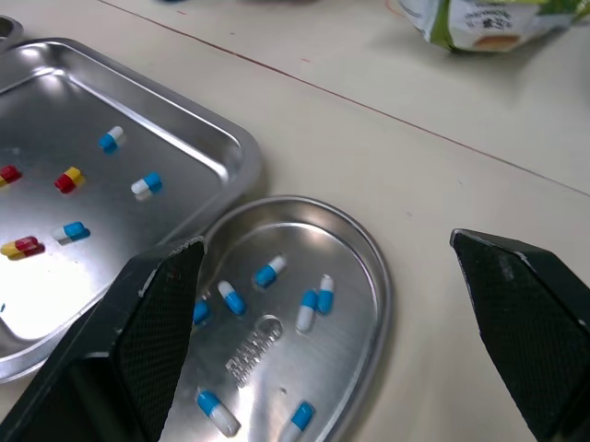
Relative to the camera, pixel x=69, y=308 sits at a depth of 19.9 centimetres.
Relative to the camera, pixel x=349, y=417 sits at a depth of 14.9 centimetres.
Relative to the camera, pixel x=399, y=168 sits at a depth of 25.0 centimetres.
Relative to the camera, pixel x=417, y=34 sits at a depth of 36.8 centimetres.
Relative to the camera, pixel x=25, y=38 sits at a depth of 38.6 centimetres.
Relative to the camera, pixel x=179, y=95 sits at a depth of 28.3 centimetres.
